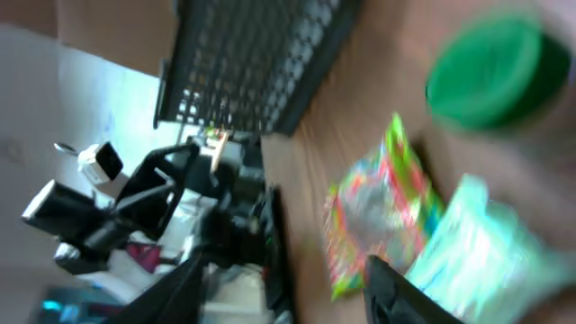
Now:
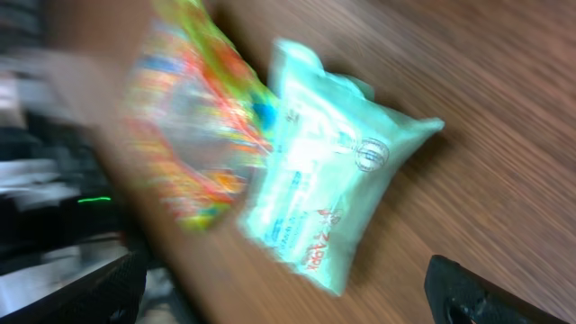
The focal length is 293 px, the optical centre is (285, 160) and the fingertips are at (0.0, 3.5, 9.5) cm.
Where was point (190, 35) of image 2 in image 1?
[390, 156]
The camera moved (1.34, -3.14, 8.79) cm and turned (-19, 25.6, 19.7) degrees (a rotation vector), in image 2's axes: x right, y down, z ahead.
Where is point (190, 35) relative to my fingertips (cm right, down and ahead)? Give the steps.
Match in image 1: (390, 156)
Lens distortion: small
Without the rotation = (390, 156) rotated by (19, -25.6, -19.7) degrees = (234, 44)
Disparity in x = 234 - 190 = 44 px
Pixels from centre = 234 - 285 = -51 px
Depth = (focal length × move right - pixels from centre × move ahead) / disparity = (293 × 1.34 - (-51) × 8.79) / 44 = (392.62 - (-448.29)) / 44 = 840.91 / 44 = 19.1 cm
Right of the camera = (x - centre x) × depth / focal length = (190 - 285) × 19.1 / 293 = -6.2 cm
Down from the camera = (y - centre y) × depth / focal length = (35 - 160) × 19.1 / 293 = -8.1 cm
Offset = (right, down, depth) - fingertips = (-6.2, -8.1, 19.1) - (0.0, 3.5, 9.5) = (-6.2, -11.6, 9.6) cm
Would the fingertips close on that exact spot? no
